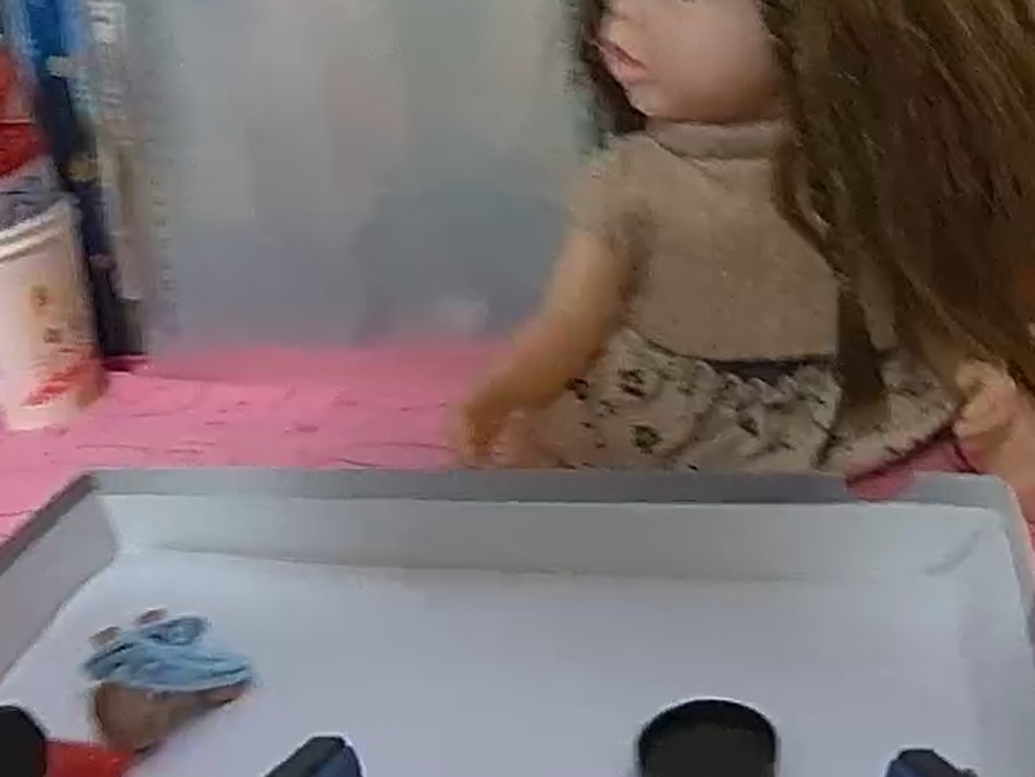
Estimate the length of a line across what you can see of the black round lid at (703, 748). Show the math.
True size ≈ 3.3 cm
Opposite edges: (637, 757), (777, 739)
Apparent size = √((777 − 637)² + (757 − 739)²) = 141 px
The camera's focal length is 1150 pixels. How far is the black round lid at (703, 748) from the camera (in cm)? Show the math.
Depth = focal length × true size ÷ apparent size = 1150 × 3.3 ÷ 141 = 26.9 cm
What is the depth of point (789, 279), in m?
0.365
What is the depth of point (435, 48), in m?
0.460
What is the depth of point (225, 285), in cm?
51.7
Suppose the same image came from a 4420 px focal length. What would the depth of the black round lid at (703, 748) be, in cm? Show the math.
Depth = focal length × true size ÷ apparent size = 4420 × 3.3 ÷ 141 = 103.4 cm
